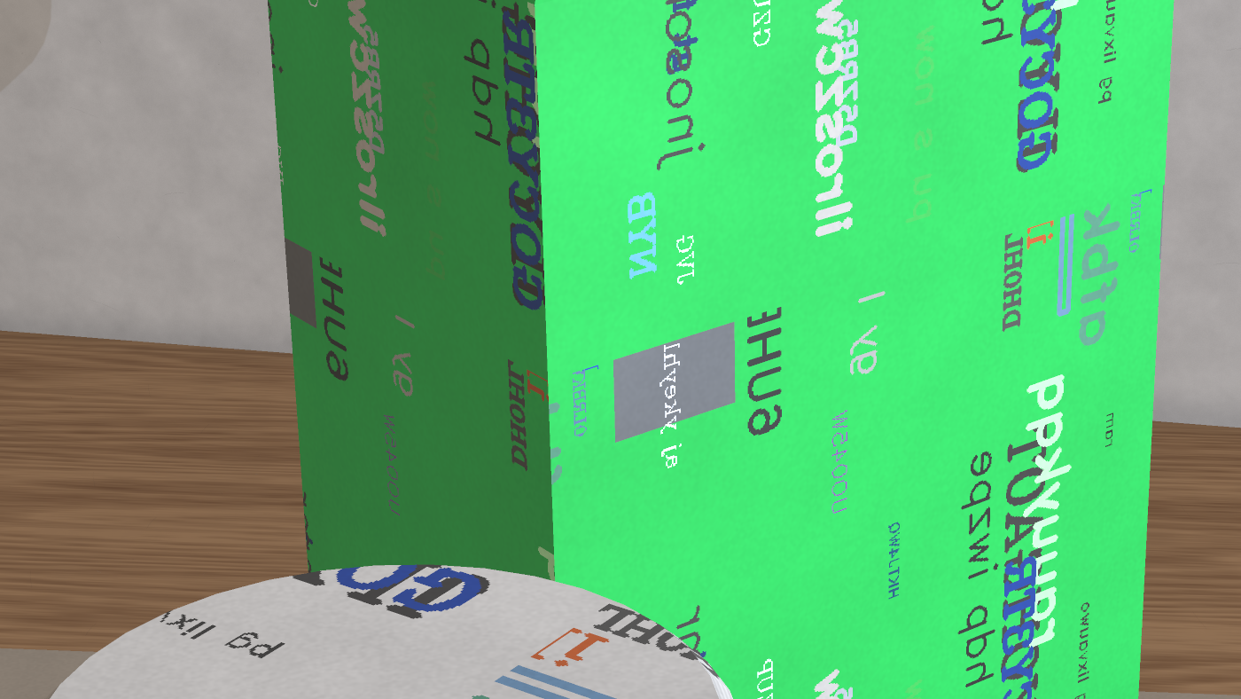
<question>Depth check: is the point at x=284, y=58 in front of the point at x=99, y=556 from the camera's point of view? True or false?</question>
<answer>True.</answer>
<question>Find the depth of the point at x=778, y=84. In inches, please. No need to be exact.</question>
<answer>15</answer>
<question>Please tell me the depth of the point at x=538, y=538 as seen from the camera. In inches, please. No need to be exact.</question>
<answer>15</answer>
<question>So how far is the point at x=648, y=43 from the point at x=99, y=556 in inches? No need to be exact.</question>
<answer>89</answer>
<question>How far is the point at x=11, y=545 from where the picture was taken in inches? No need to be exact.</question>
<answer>103</answer>
